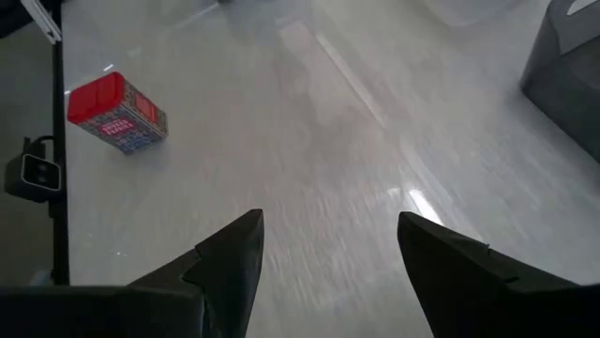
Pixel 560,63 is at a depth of 23 centimeters.
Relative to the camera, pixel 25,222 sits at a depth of 39 centimeters.
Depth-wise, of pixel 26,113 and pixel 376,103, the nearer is pixel 376,103.
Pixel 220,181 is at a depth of 34 centimeters.
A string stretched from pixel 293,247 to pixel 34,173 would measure 33 centimeters.
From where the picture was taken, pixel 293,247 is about 29 centimeters away.
